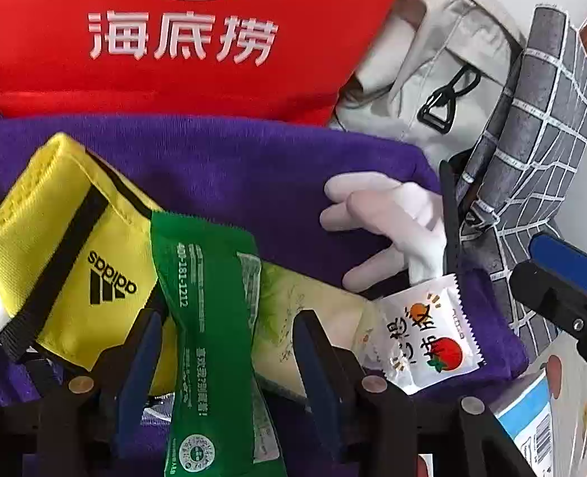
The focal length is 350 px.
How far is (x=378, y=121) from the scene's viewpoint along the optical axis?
27.0cm

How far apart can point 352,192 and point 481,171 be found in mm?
134

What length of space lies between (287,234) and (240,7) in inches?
5.36

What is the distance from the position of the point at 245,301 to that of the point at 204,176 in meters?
0.096

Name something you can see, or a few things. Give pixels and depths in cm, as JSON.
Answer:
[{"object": "pale green packet", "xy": [334, 316], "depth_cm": 15.3}, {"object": "purple towel", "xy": [233, 172], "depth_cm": 21.5}, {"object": "small white tomato sachet", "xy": [430, 341], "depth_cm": 18.3}, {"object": "green sachet", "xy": [216, 358], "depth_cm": 13.0}]

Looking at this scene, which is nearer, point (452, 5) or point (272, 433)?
point (272, 433)

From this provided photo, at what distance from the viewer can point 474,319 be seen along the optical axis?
221mm

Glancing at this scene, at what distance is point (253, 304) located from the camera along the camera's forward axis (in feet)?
0.495

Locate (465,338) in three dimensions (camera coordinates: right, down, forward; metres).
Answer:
(0.099, 0.055, 0.171)

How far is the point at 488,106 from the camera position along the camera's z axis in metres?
0.243

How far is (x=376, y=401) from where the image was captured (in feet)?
0.246

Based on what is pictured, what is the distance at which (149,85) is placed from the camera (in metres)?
0.163

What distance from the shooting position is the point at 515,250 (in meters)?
0.315

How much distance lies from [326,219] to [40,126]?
18.8 cm

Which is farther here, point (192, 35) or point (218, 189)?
point (218, 189)

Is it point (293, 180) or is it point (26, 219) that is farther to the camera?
point (293, 180)

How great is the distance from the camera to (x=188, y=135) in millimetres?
191

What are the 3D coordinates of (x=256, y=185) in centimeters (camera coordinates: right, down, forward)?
(-2.4, -3.5, 22.3)
